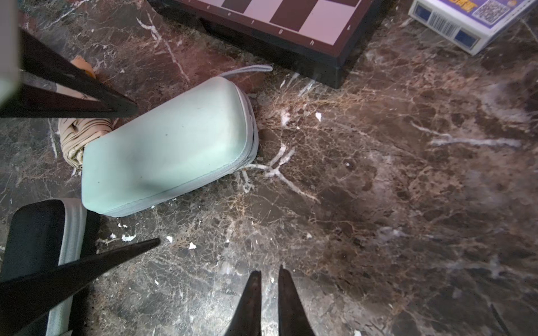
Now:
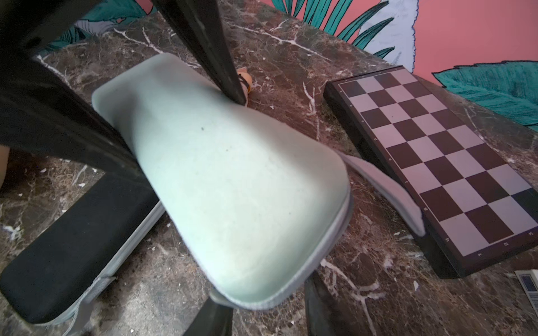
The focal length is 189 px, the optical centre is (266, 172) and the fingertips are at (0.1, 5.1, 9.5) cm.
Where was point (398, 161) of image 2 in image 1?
[236, 9]
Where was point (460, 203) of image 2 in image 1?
out of view
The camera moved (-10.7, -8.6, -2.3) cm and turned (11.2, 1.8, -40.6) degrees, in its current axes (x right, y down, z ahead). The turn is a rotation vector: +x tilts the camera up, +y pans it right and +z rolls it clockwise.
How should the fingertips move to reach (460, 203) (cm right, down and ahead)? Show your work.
Match in image 1: out of view, so can't triangulate
Depth by eye: about 21.0 cm
Right of the camera: about 21.7 cm
Down from the camera: about 3.2 cm
From the fingertips = (right, down, depth) - fingertips = (21.7, 3.2, 21.0) - (0.1, 5.1, 9.5) = (21.6, -1.9, 11.5) cm
Is that point where the fingertips would close? no
